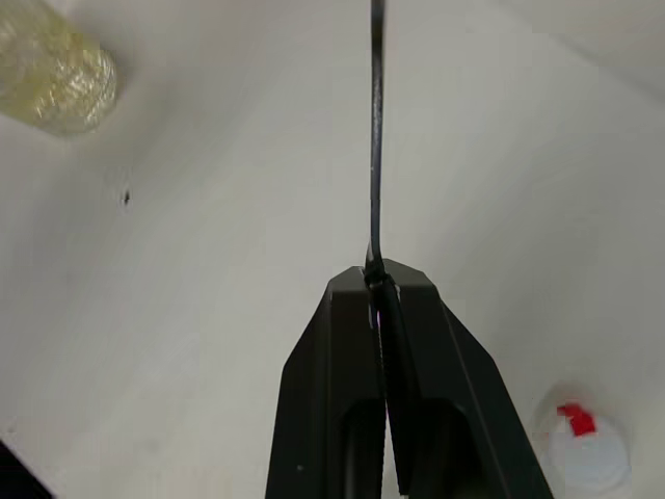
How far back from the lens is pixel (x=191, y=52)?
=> Approximately 257 millimeters.
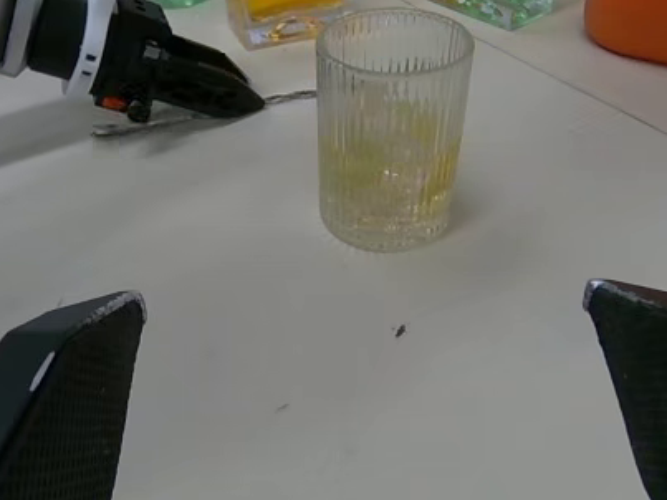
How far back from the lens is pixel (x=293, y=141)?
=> Approximately 390 millimeters.
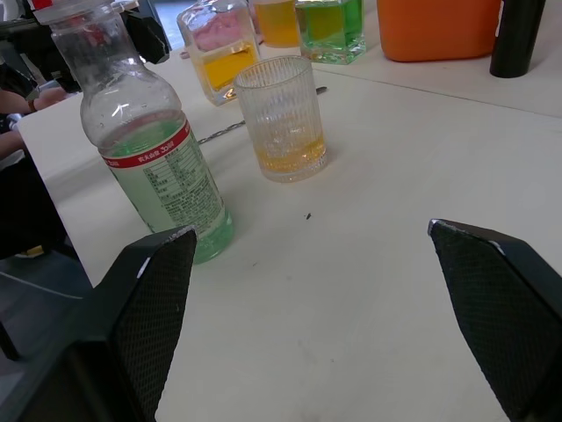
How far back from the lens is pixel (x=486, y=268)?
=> Approximately 76 millimeters.
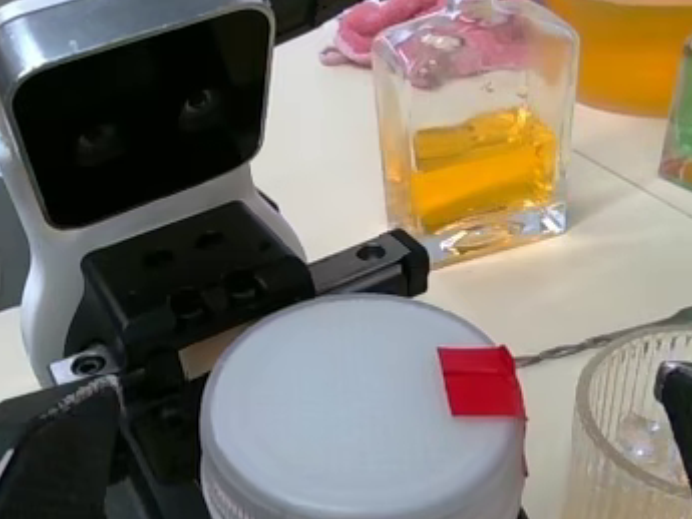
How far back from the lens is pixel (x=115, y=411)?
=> Approximately 90 millimeters.
